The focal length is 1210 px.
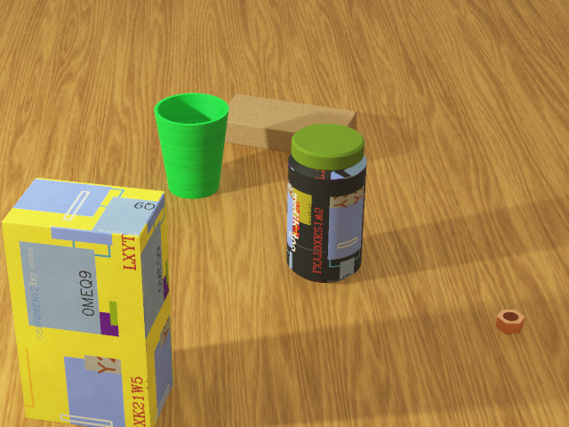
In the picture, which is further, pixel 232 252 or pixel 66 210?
pixel 232 252

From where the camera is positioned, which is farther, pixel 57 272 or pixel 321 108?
pixel 321 108

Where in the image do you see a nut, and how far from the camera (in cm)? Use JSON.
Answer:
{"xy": [509, 321], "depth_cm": 95.8}

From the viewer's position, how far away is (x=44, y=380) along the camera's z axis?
2.768 ft

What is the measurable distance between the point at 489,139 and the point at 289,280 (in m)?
0.34

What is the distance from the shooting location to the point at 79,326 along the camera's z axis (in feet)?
2.67

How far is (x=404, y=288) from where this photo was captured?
39.95 inches

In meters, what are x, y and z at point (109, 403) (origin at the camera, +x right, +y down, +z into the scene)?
(-0.122, 0.132, 0.843)

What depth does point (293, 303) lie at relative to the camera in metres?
0.99

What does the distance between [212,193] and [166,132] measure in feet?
0.26

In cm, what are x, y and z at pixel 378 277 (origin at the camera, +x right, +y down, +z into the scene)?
(8.0, 5.5, 102.8)

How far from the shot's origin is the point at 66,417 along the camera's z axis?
85.7 centimetres

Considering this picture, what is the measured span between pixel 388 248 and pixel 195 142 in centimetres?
20.1

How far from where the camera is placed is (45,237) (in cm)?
78.2

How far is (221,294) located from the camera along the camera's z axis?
1.00 meters

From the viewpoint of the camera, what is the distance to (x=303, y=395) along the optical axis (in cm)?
89.1

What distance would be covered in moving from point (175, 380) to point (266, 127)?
0.38m

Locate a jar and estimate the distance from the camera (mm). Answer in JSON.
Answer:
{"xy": [325, 202], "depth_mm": 974}
